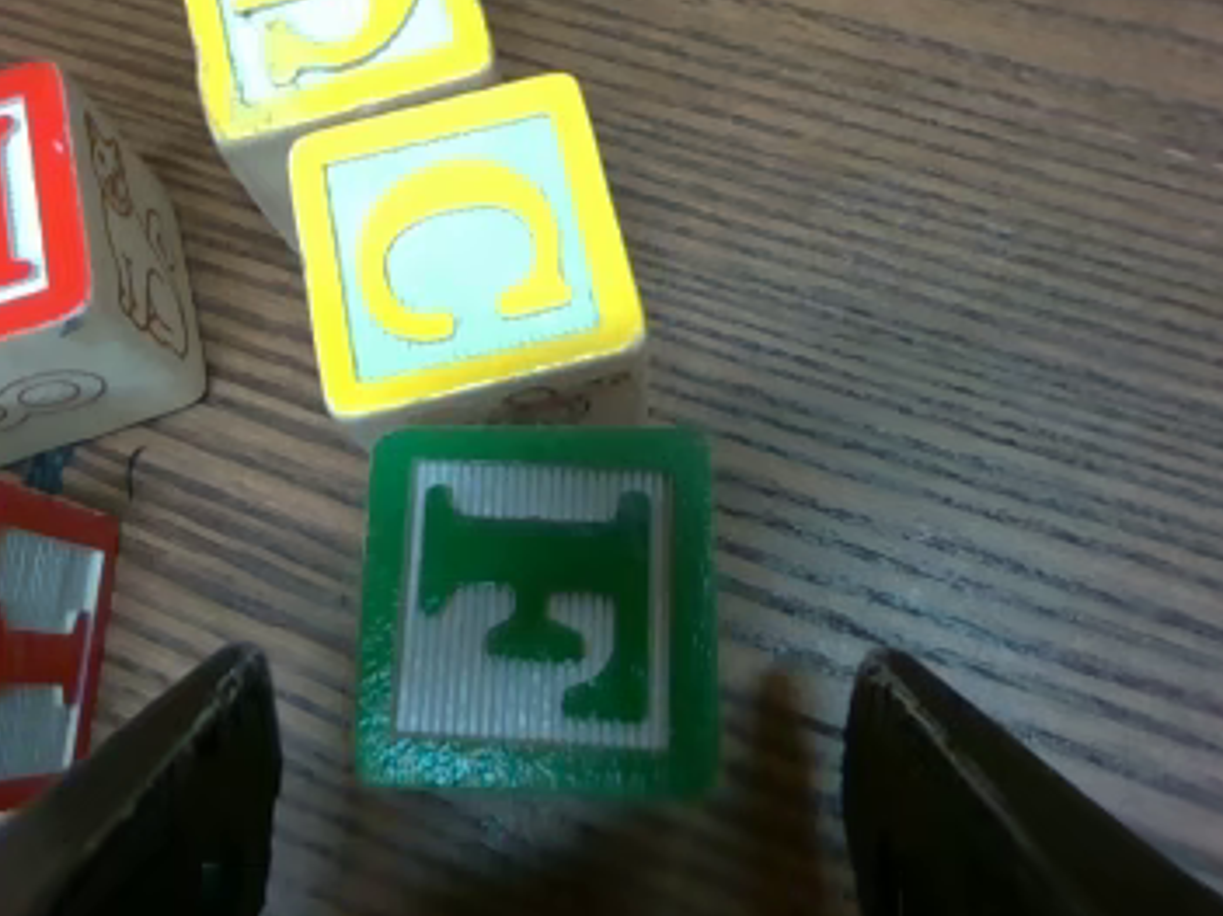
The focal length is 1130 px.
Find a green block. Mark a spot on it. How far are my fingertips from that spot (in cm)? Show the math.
Where the fingertips would meet: pixel (551, 709), depth ≈ 9.5 cm
Green block: pixel (538, 555), depth ≈ 9.5 cm
Forward = object depth − fingertip depth = 9.5 − 9.5 = 0.0 cm
Right of the fingertips ≈ -0.1 cm
Down from the fingertips ≈ -1.3 cm
Total distance = √(forward² + right² + down²) = √(0.0² + (-0.1)² + (-1.3)²) = 1.3 cm
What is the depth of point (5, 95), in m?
0.115
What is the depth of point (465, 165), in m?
0.109
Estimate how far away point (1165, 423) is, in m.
0.126
